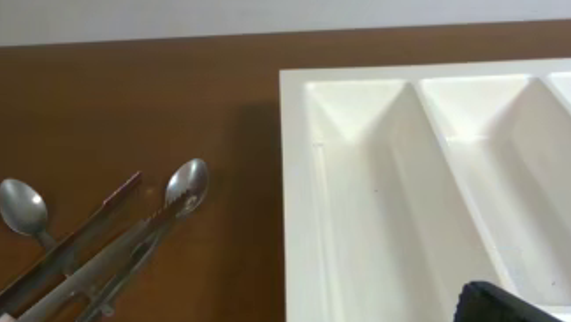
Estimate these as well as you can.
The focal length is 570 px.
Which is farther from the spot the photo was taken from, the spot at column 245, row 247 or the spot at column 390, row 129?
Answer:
spot at column 390, row 129
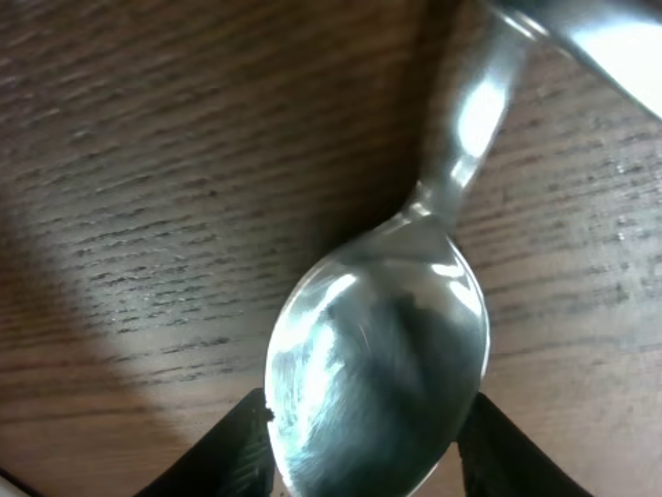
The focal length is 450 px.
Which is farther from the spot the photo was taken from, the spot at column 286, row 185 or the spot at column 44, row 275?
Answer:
spot at column 44, row 275
